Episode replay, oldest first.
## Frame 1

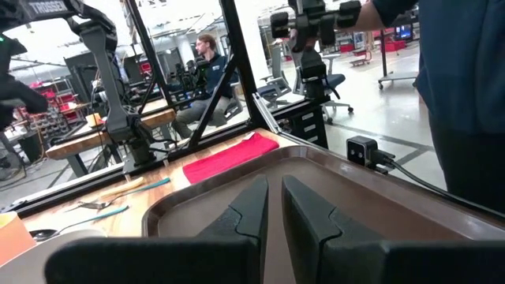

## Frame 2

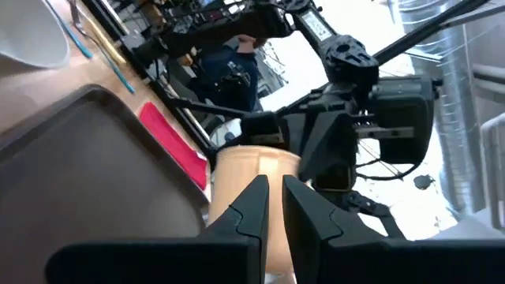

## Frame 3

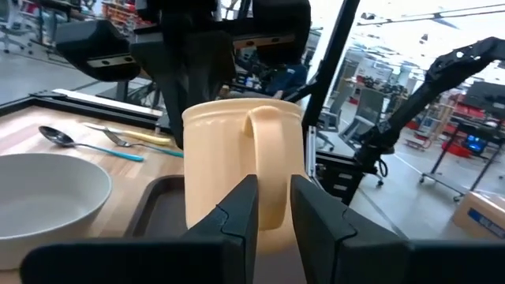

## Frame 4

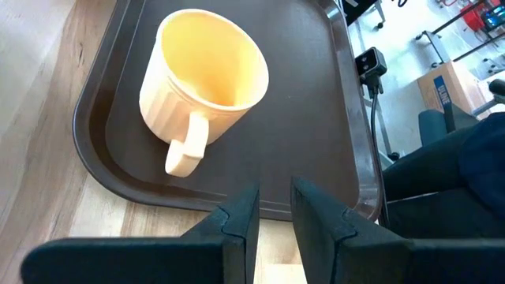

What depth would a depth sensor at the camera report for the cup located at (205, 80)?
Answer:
In camera coordinates, the cup located at (205, 80) has a depth of 9.0 in.
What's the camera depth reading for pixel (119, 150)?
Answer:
Looking through the camera, pixel (119, 150) is about 8.3 in away.
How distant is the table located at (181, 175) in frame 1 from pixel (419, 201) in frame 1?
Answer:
The 3D distance between pixel (419, 201) in frame 1 and the table located at (181, 175) in frame 1 comes to 19.7 in.
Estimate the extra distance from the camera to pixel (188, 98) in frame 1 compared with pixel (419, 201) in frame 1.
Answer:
From the camera, pixel (188, 98) in frame 1 is more distant than pixel (419, 201) in frame 1 by 68.0 in.
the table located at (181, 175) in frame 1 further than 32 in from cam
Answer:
Nope.
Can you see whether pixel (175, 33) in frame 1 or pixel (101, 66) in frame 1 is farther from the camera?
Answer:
Looking at pixel (175, 33) in frame 1 and pixel (101, 66) in frame 1, the one further back is pixel (175, 33) in frame 1.
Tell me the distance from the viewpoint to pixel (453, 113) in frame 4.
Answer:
Looking through the camera, pixel (453, 113) in frame 4 is about 55.2 in away.
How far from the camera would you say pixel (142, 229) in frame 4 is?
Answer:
Pixel (142, 229) in frame 4 sits 7.9 in from the camera.
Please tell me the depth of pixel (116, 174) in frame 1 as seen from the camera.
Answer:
The range from the camera to pixel (116, 174) in frame 1 is 28.2 in.
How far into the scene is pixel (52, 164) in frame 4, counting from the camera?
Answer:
As far as I can tell, pixel (52, 164) in frame 4 is 7.3 in from the camera.
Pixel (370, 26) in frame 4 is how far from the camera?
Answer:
The image puts pixel (370, 26) in frame 4 at a depth of 117.3 in.
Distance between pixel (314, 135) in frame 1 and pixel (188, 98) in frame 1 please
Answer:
The Euclidean distance from pixel (314, 135) in frame 1 to pixel (188, 98) in frame 1 measures 55.1 in.
